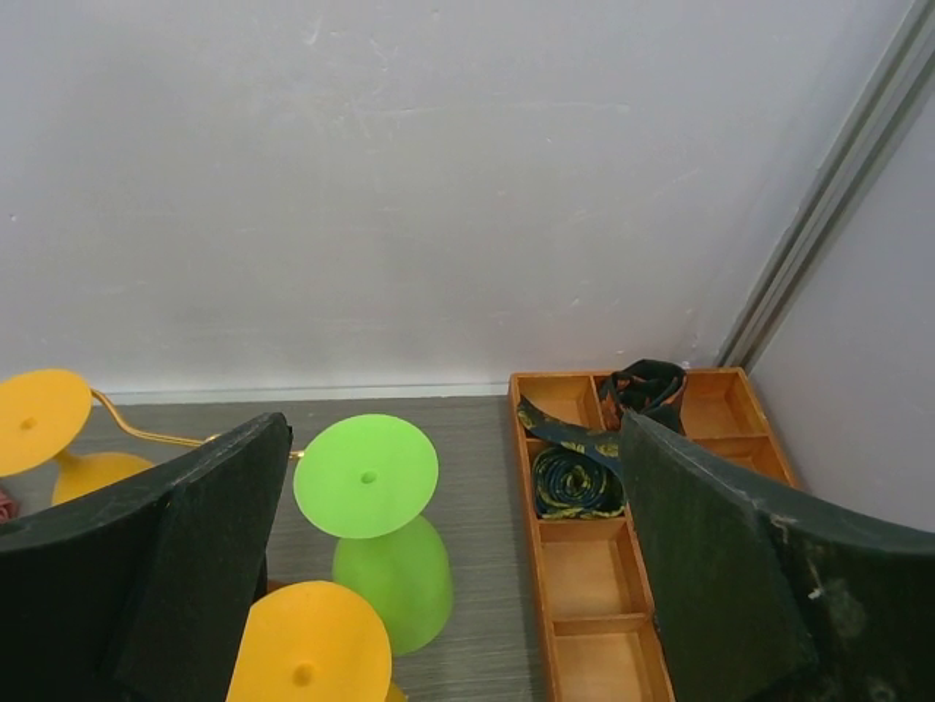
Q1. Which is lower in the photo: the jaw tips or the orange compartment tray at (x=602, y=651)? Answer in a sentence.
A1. The orange compartment tray at (x=602, y=651) is lower in the photo.

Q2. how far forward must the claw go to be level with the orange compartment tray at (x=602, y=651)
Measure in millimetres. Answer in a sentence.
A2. The orange compartment tray at (x=602, y=651) lies ahead of the gripper tips, along the gripper axis, by 37 mm.

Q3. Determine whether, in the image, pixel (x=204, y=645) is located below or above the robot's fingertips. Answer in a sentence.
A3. Pixel (x=204, y=645) appears below the robot's fingertips in the image.

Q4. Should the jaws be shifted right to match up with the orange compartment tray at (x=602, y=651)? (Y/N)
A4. Y.

